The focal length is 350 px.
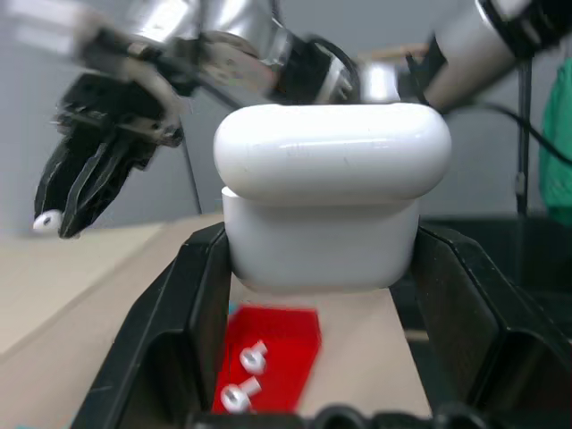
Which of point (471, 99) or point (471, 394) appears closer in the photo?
point (471, 394)

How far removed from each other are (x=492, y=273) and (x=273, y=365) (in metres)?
0.22

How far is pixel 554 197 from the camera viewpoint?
80.3 cm

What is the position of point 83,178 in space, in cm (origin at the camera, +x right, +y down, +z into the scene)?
(-12.6, -2.4, 21.7)

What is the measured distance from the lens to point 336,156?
69mm

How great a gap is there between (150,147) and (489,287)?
0.24 m

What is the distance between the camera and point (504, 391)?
0.205 ft

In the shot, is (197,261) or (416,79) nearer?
(197,261)

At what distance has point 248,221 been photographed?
0.08m

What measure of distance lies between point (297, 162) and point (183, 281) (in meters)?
0.03

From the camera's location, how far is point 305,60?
0.32 m

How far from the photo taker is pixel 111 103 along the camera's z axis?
218 mm

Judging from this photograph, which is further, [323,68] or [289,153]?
[323,68]

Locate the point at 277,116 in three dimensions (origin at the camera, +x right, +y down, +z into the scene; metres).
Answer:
(-0.002, -0.020, 0.072)

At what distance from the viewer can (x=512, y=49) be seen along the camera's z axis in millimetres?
255

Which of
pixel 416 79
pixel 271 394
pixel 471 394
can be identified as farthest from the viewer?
pixel 416 79

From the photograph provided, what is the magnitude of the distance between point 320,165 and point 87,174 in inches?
7.81

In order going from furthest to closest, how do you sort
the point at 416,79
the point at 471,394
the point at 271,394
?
the point at 416,79, the point at 271,394, the point at 471,394

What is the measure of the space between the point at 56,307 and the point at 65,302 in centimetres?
1.2

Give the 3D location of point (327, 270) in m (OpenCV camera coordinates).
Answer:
(0.010, 0.013, 0.088)

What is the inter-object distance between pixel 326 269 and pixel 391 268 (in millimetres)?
16

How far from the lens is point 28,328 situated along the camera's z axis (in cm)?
38.0

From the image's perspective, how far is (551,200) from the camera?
2.654 feet
